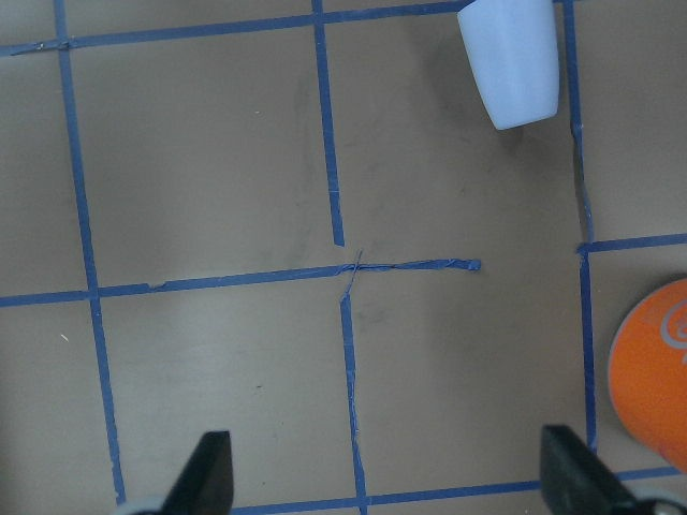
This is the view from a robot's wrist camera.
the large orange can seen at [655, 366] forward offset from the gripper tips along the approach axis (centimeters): 26
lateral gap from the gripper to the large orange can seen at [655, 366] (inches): right 10
